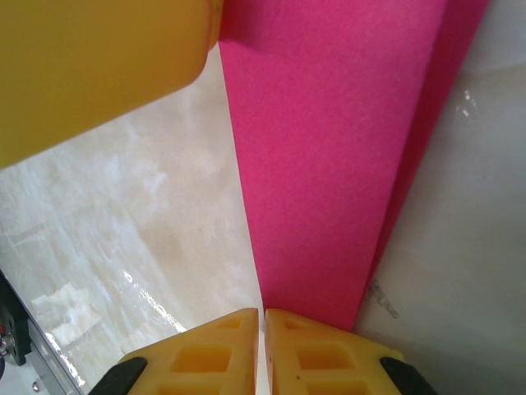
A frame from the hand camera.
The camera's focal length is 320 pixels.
Input: Does the hand have to go higher or lower in its camera image to point at the pink sheet at (325, 76)?
Output: up
Input: Estimate the camera's range to the pink sheet at (325, 76). Report lengths in millimeters. Number only.
Output: 61
Input: How far to the left or right of where the gripper is pointing is the pink sheet at (325, 76) in millimeters? Number only. Use signs: + is right.
Output: +11
